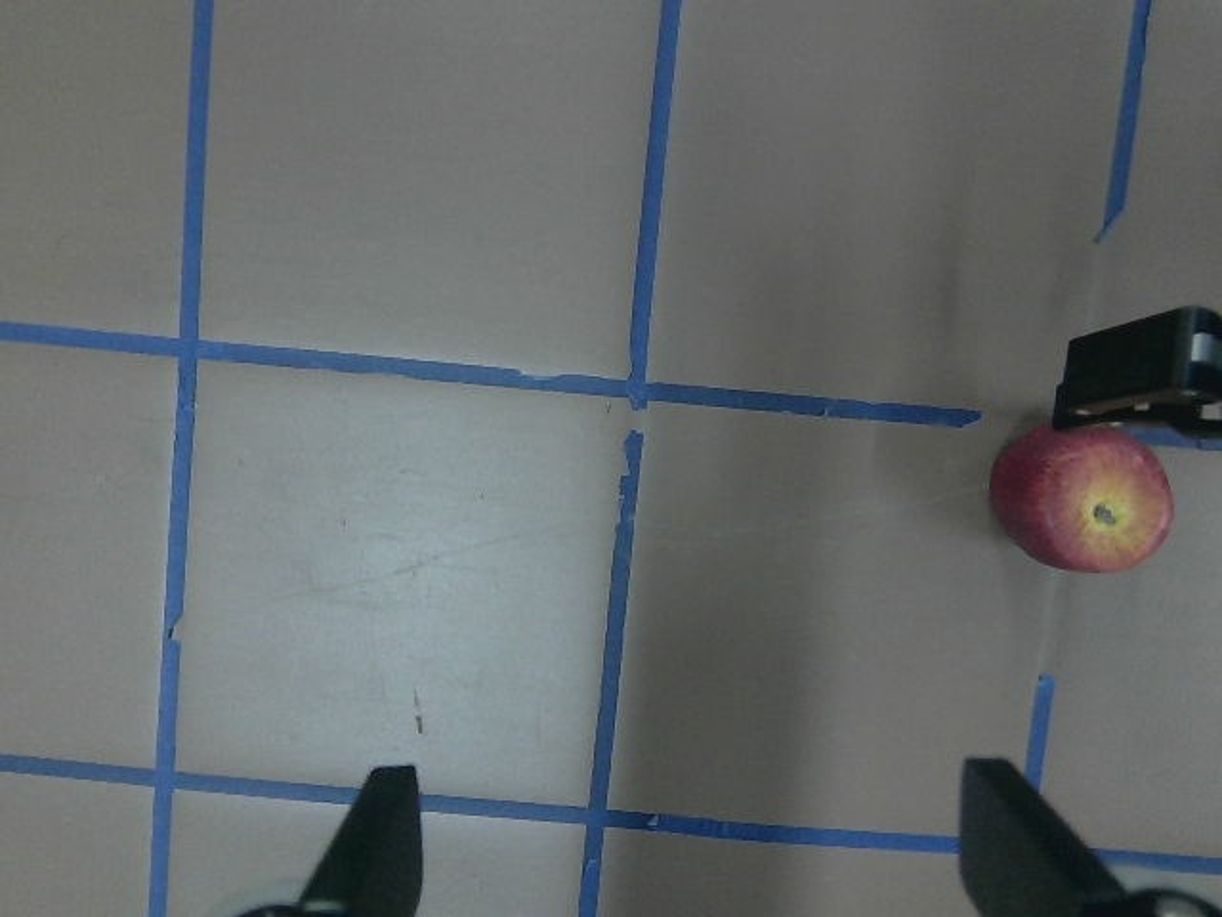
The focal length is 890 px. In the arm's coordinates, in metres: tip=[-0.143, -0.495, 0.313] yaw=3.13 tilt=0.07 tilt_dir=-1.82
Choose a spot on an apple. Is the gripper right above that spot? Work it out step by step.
Apple: pixel (1079, 497)
Where the gripper would land: (634, 541)
Offset right in the image: about 0.207 m
Offset up in the image: about 0.025 m
Image right, in the arm's axes = (cos(yaw), sin(yaw)) = (cos(3.13), sin(3.13)) = (-1.000, 0.012)
Image up, in the arm's axes = (-sin(yaw), cos(yaw)) = (-0.012, -1.000)
Move = offset right * image right + offset up * image up = 0.207 * (-1.000, 0.012) + 0.025 * (-0.012, -1.000) = (-0.207, -0.023) m
New position = tip + move = (-0.143, -0.495) + (-0.207, -0.023) = (-0.350, -0.518) m
Distance to move = sqrt((-0.207)^2 + (-0.023)^2) = 0.208 m
Lined up (within 0.02 m)? 0.208 >= 0.02, so no
